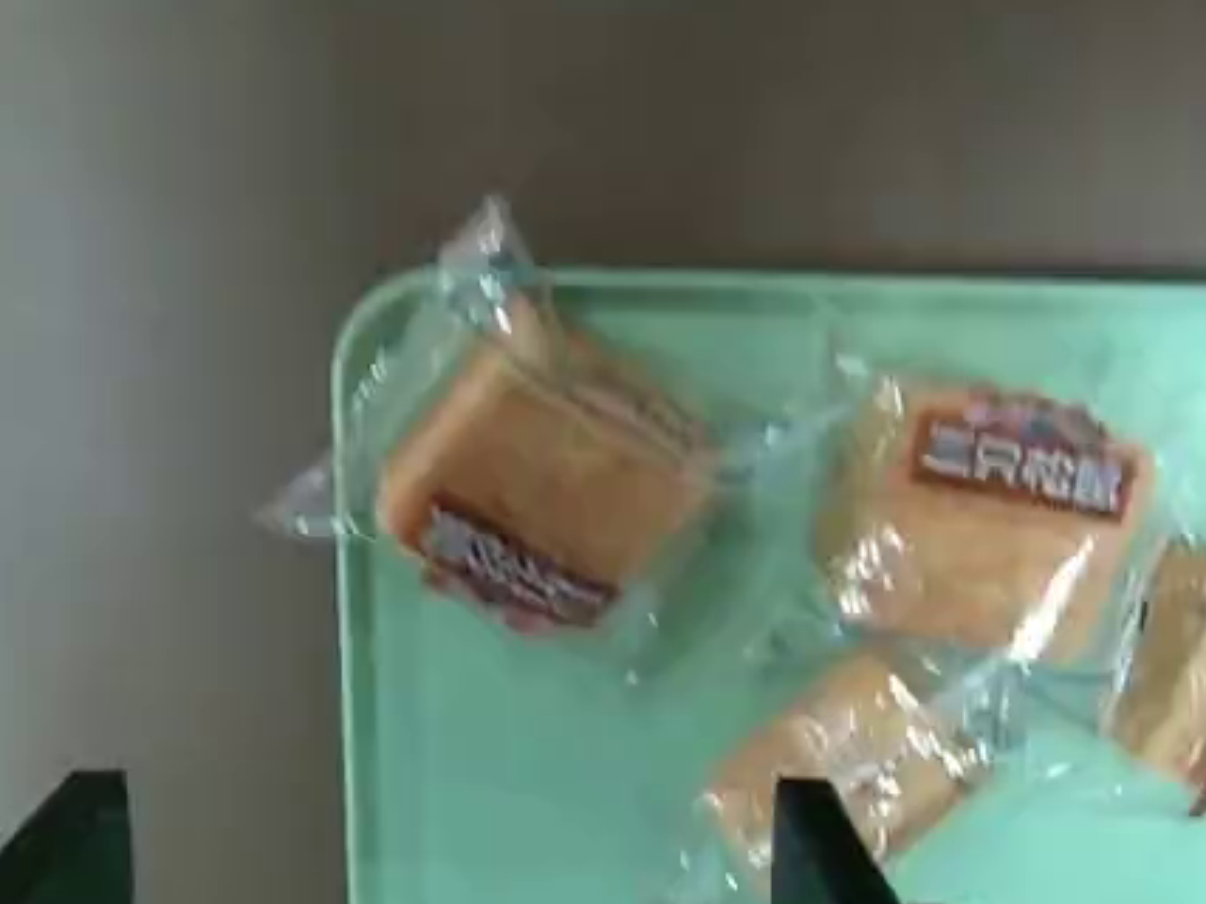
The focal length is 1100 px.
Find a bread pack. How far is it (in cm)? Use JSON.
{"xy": [984, 512], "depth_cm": 31.4}
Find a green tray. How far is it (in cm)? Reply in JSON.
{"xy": [521, 786], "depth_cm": 38.0}
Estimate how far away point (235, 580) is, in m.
0.359
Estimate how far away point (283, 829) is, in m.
0.387
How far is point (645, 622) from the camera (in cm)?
36.3
